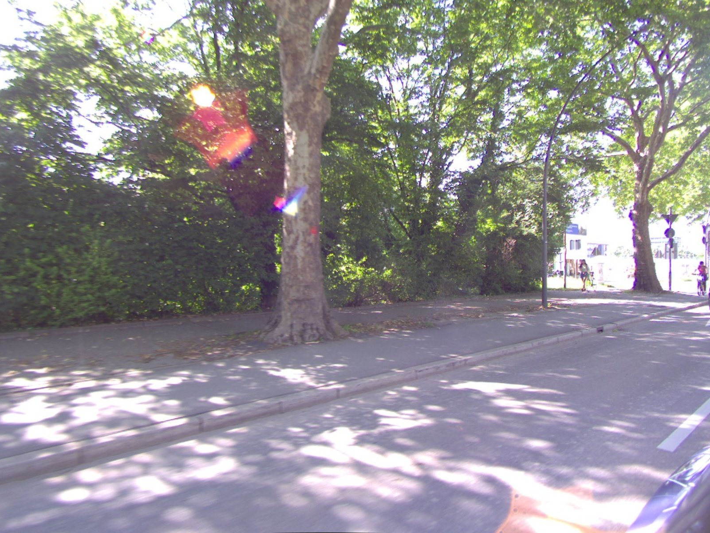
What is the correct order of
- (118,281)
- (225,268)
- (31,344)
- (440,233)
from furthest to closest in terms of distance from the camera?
(440,233)
(225,268)
(118,281)
(31,344)

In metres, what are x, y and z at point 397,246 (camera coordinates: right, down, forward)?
(1.62, -0.73, 16.91)

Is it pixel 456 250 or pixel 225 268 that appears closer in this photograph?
pixel 225 268

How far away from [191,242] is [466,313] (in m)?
7.48

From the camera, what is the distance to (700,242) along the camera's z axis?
35.8m

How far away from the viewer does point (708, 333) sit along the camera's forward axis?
1061 centimetres

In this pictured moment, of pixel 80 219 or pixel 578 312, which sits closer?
pixel 80 219

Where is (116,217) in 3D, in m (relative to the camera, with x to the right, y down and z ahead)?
(-5.02, -0.99, 8.94)

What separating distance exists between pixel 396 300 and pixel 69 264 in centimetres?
1040

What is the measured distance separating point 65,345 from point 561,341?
9410mm

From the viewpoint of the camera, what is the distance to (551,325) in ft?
35.2

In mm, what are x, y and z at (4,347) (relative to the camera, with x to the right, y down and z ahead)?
(-5608, 1240, 6718)

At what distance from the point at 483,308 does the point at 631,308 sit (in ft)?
17.7

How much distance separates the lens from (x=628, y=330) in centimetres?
1137

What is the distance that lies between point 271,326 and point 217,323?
2.28 m

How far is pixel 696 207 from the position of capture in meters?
42.4

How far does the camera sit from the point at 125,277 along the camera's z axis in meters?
8.99

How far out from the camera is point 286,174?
8.04 m

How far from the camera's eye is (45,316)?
8.17 m

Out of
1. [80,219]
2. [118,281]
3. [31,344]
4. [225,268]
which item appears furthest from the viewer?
[225,268]

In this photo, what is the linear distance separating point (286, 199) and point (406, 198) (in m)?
9.71

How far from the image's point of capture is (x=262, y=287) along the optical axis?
11993mm

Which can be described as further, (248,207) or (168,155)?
(248,207)
